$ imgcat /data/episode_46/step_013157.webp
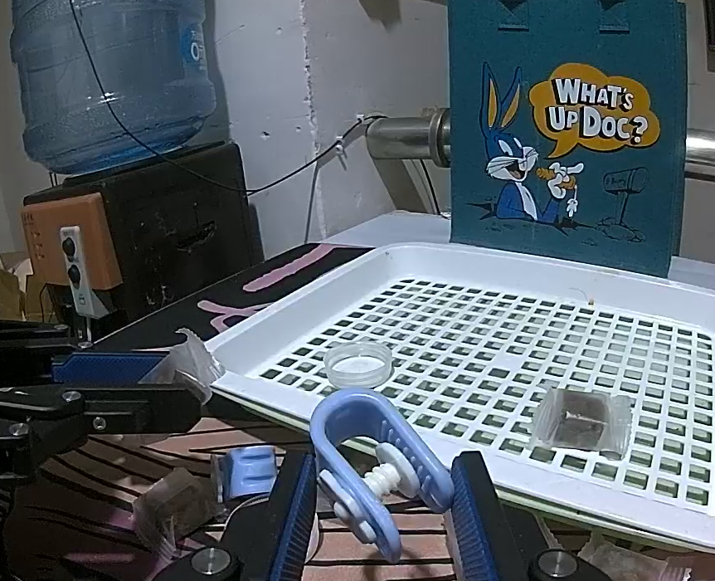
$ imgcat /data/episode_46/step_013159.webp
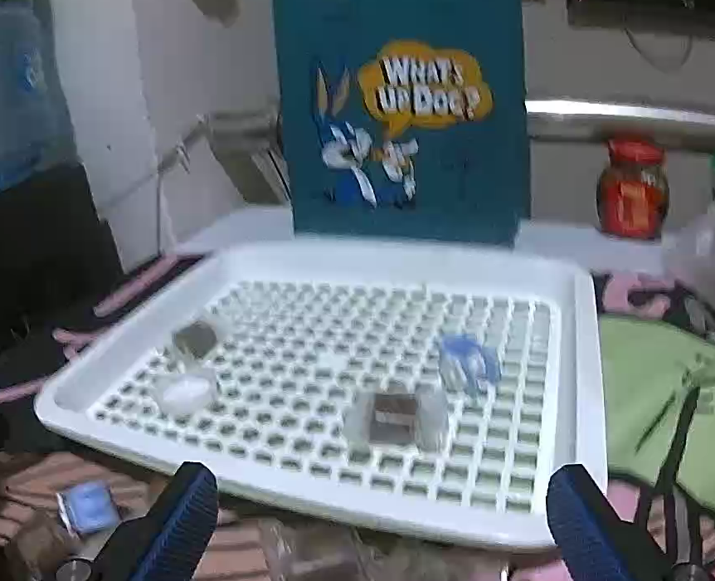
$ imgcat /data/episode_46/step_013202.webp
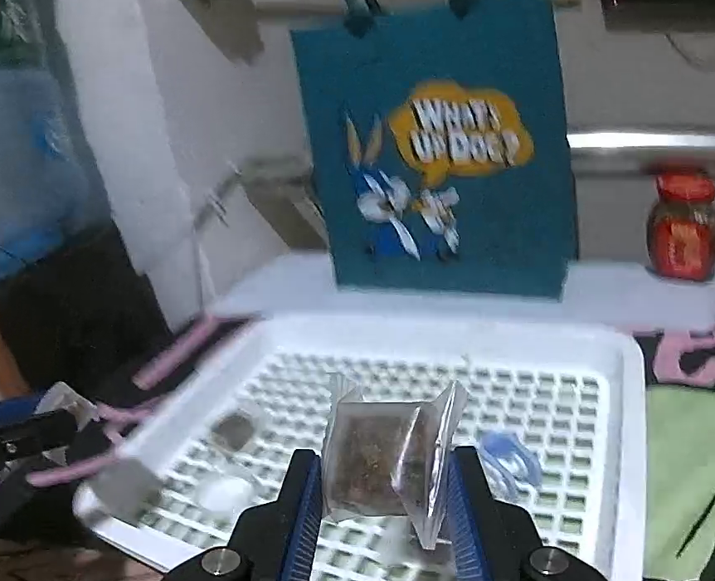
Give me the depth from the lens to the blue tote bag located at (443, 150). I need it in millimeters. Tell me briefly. About 486 mm.
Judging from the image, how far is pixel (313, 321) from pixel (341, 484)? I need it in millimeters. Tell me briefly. About 329 mm, straight-line.
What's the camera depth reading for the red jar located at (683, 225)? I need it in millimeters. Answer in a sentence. The red jar located at (683, 225) sits about 420 mm away.
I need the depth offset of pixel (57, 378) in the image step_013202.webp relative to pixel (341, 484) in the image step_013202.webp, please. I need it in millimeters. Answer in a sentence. Depth difference is 404 mm.
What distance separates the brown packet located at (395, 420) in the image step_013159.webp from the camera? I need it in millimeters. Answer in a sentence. Its depth is about 236 mm.
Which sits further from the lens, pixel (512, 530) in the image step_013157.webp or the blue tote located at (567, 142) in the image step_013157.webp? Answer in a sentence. The blue tote located at (567, 142) in the image step_013157.webp is more distant.
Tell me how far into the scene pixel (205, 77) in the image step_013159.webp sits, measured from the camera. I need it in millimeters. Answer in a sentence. That's 664 mm.
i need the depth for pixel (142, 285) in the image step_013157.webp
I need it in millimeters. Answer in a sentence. Its depth is about 542 mm.
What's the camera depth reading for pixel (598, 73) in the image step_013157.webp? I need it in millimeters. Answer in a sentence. Its depth is about 447 mm.
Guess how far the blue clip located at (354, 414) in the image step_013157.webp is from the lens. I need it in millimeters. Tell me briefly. Close to 136 mm.
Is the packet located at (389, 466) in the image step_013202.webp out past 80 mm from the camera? Yes
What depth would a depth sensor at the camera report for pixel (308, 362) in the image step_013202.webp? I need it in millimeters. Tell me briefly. Around 423 mm.
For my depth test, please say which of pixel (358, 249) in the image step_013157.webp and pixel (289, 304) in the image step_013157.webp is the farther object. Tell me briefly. Probably pixel (358, 249) in the image step_013157.webp.
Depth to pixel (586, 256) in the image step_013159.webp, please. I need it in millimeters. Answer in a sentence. The depth is 468 mm.
